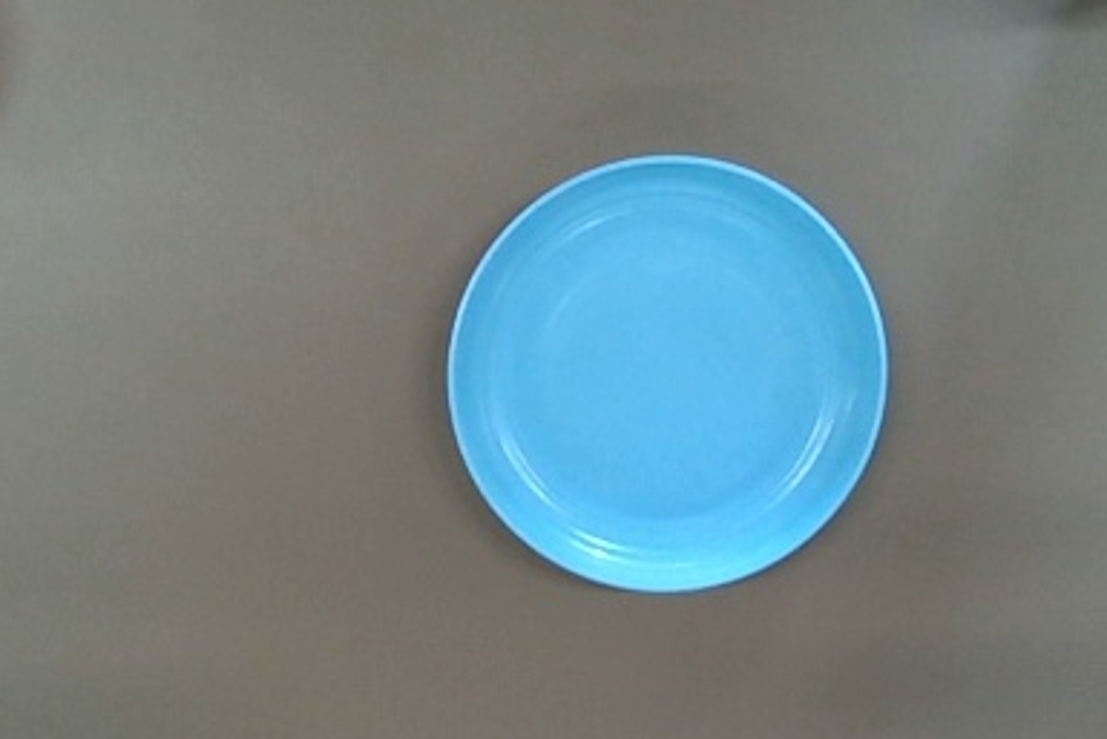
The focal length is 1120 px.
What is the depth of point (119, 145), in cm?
52.6
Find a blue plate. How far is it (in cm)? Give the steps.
Location: (671, 332)
Endpoints: (449, 373), (887, 373)
Apparent size = 887 - 449 = 438 px
True size ≈ 20.1 cm
Distance from the camera = focal length * true size / apparent size = 1120 * 20.1 / 438 = 51.4 cm
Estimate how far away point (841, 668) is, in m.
0.546
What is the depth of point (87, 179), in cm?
52.9
